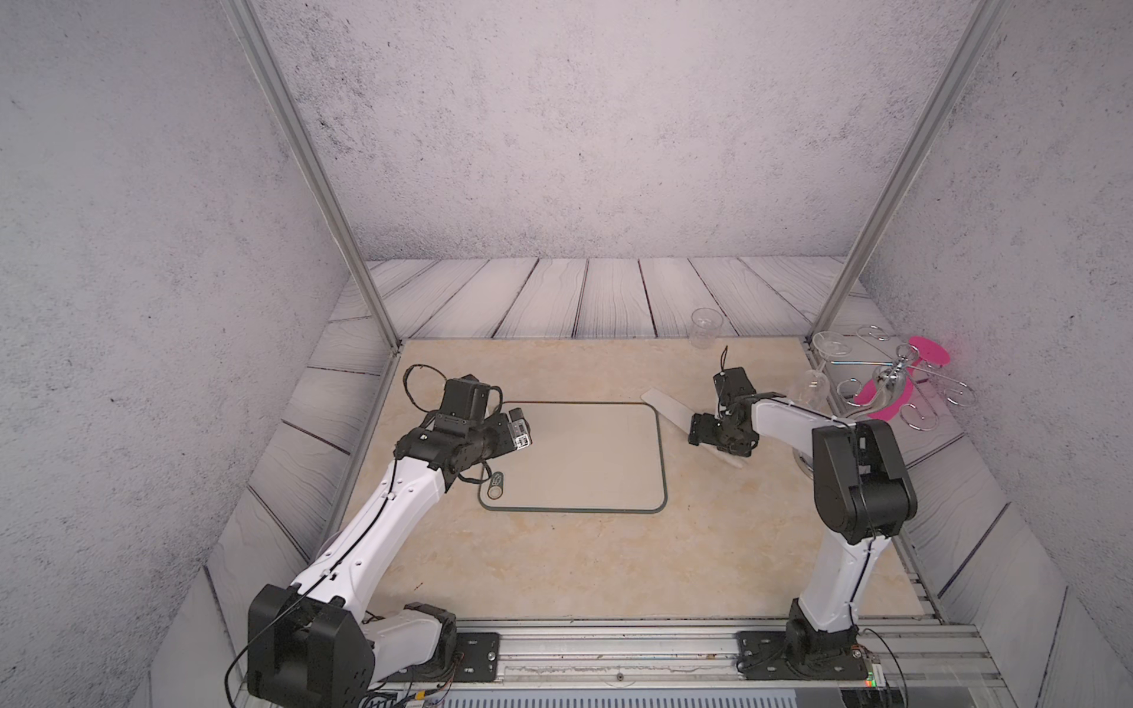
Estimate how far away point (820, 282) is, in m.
1.14
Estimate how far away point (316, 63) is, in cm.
77.8
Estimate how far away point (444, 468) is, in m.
0.55
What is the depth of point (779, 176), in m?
0.93
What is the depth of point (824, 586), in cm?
60.9
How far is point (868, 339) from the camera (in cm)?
83.4
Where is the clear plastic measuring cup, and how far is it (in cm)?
(706, 321), 122.1 cm
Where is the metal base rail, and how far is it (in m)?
(904, 652), 0.757 m
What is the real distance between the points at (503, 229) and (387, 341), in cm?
48.7
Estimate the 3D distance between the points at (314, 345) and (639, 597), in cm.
81.4
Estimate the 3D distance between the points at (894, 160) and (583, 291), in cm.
71.1
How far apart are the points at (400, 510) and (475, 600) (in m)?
0.42
